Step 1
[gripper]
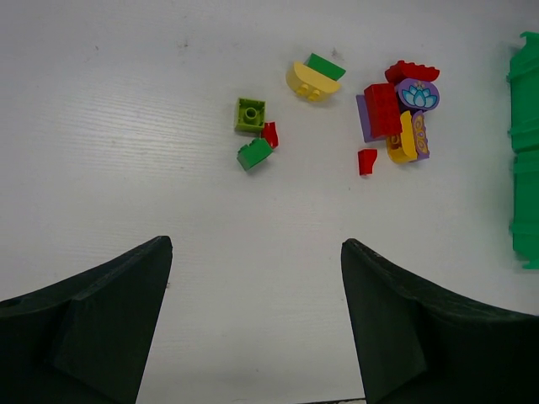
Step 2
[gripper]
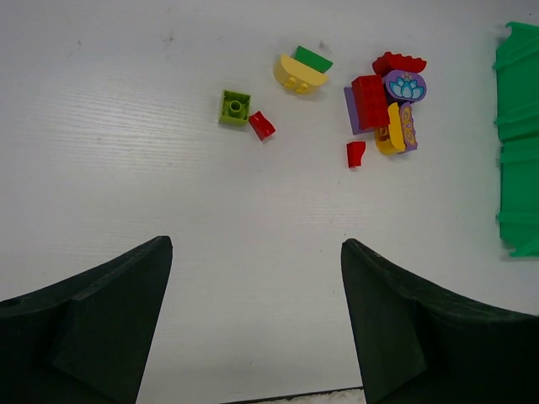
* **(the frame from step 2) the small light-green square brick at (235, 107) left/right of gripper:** Left.
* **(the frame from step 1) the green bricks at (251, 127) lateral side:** Left.
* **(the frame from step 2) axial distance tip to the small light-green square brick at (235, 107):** 9.7 inches.
